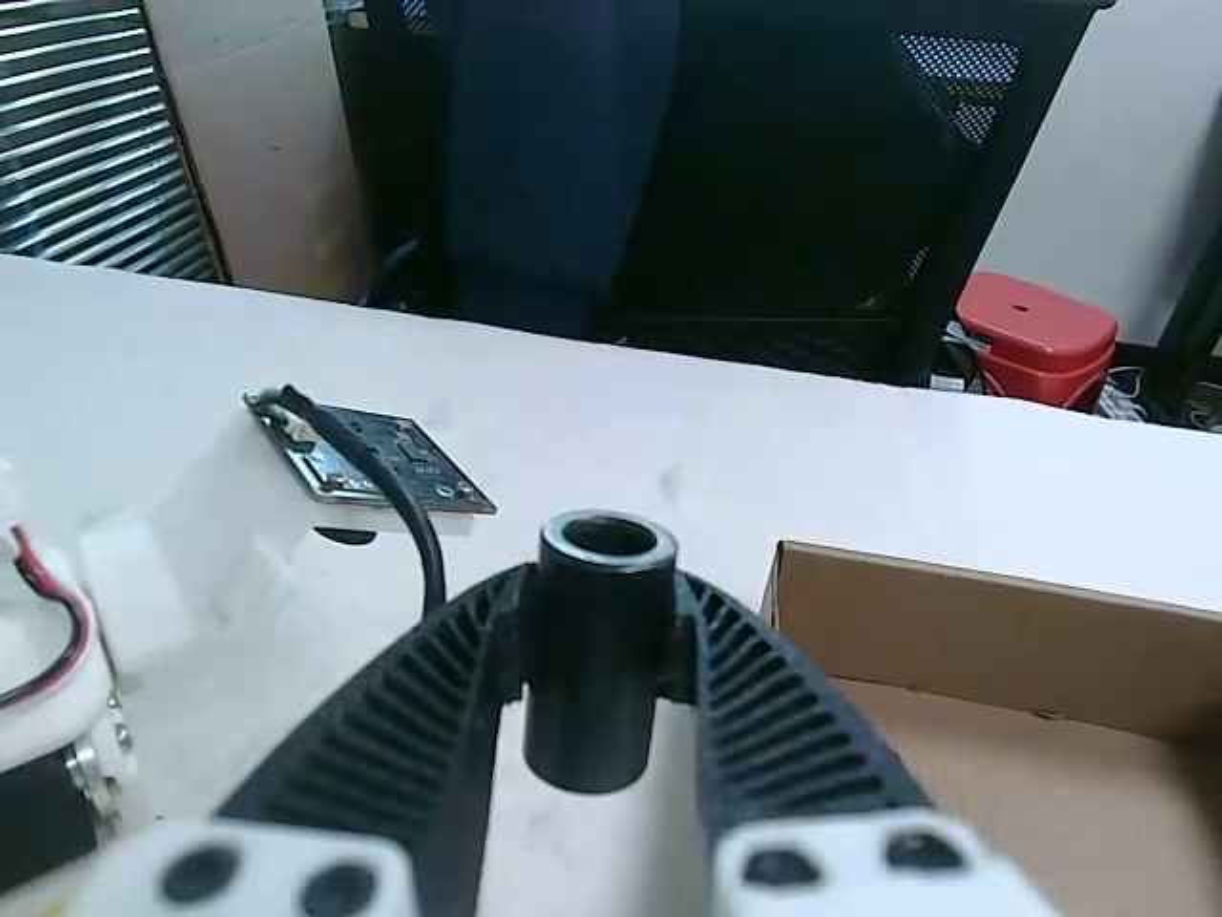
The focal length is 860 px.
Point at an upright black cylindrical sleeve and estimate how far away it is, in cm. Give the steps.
Location: (604, 667)
Endpoints: (599, 511), (599, 793)
Size in the image = 793 - 511 = 282 px
True size ~ 4.4 cm
Depth = focal length * true size / size in the image = 860 * 4.4 / 282 = 13.4 cm
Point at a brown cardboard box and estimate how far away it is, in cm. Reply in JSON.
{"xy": [993, 621], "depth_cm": 26.1}
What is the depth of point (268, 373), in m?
0.44
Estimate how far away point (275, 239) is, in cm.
145.5
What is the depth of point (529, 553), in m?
0.35
